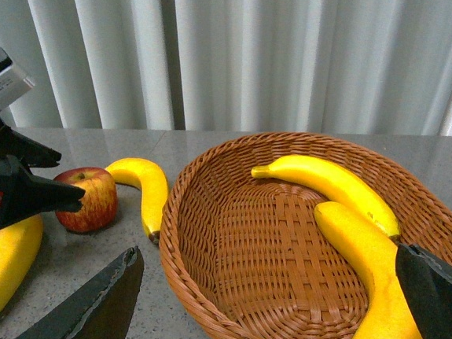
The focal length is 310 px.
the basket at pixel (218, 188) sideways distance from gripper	left: 0.029 m
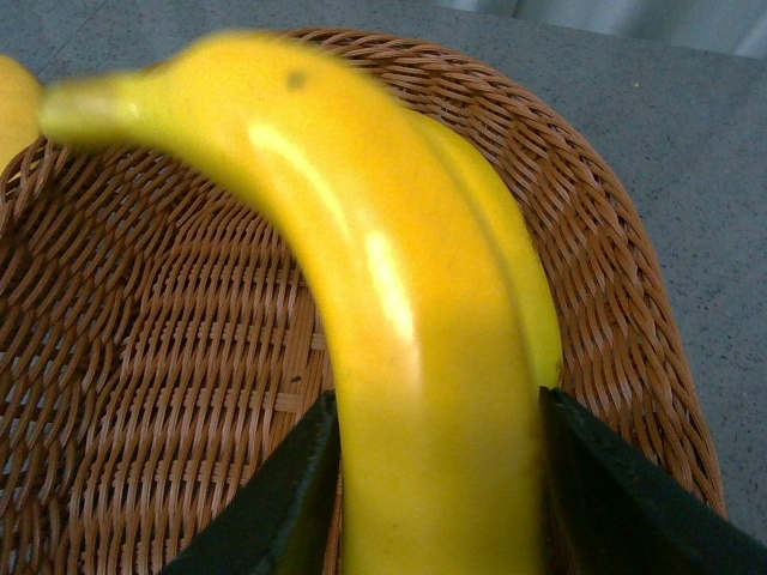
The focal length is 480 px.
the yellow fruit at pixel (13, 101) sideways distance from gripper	left: 0.201 m
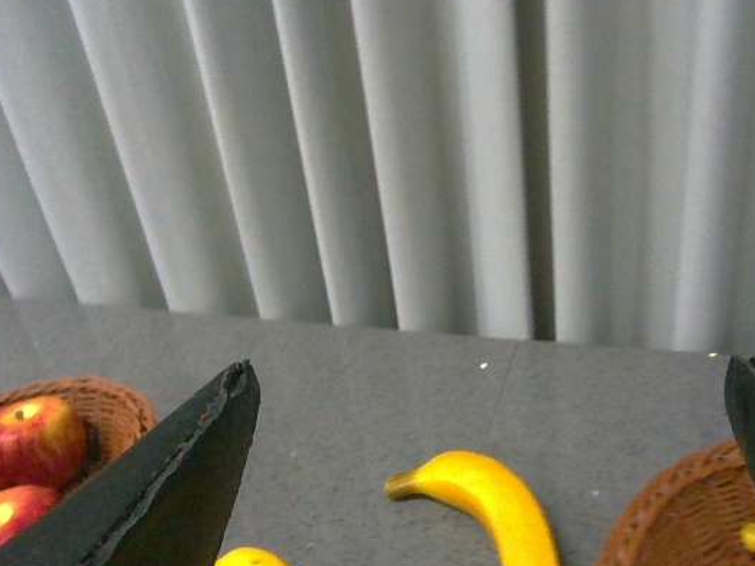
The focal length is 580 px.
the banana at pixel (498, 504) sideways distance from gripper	right: 0.037 m
